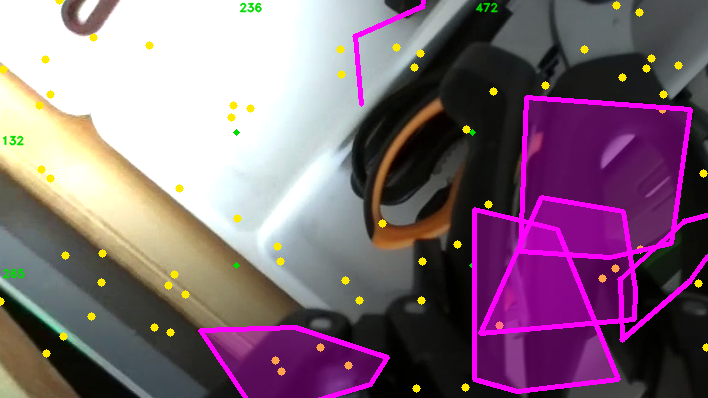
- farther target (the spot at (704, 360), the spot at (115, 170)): The spot at (115, 170)
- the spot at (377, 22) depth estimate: 0.29 meters
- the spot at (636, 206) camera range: 0.28 meters
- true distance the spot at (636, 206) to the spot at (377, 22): 0.15 meters
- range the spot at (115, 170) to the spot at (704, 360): 0.27 meters
